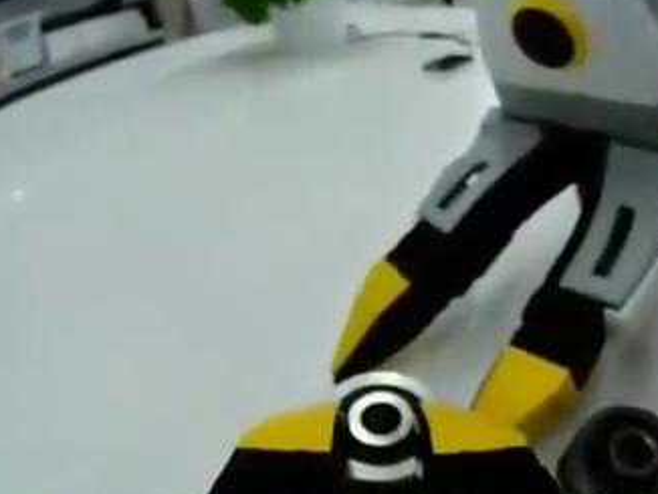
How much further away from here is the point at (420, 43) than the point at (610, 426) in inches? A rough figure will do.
25 inches
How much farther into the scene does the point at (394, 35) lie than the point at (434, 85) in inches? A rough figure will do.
14 inches
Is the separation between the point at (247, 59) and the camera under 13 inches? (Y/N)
N
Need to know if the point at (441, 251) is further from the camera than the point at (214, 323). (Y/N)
N
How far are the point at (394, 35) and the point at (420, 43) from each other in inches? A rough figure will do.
4 inches
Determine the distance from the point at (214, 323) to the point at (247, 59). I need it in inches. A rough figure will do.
26 inches
